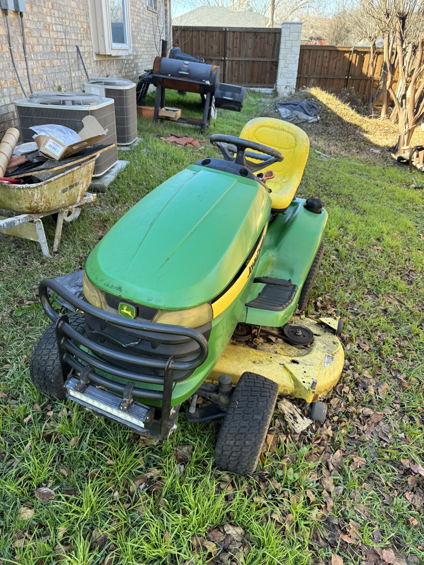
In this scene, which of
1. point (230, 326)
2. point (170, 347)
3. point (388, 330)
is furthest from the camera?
point (388, 330)

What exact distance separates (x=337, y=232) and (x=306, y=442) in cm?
326

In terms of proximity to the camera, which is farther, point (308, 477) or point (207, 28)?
point (207, 28)

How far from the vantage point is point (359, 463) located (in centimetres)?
232

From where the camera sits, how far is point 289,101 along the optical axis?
38.1 ft

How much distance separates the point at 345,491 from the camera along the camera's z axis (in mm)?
2158

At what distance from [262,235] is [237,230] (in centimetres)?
47

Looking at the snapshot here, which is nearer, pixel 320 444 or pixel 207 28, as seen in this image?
pixel 320 444

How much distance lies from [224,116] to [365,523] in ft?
33.3

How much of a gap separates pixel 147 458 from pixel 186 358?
76cm

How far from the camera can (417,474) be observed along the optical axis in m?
2.30

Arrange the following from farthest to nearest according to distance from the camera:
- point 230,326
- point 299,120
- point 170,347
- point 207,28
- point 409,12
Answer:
point 207,28, point 299,120, point 409,12, point 230,326, point 170,347

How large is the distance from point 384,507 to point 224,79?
52.4 ft

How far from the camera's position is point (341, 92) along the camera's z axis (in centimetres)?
1427

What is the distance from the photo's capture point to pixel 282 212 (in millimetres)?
3312

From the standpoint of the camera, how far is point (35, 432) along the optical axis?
7.07 feet

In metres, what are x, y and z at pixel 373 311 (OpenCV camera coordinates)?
(1.49, 0.27, 3.74)

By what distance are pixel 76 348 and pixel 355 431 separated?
5.89ft

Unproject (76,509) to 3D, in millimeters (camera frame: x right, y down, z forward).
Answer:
(-619, 1038, 1847)

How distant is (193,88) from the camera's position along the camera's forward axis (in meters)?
8.17

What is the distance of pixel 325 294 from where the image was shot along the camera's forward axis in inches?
153

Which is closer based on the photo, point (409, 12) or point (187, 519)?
point (187, 519)

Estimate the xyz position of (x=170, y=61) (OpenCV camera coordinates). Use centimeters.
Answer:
(-81, -429, 784)
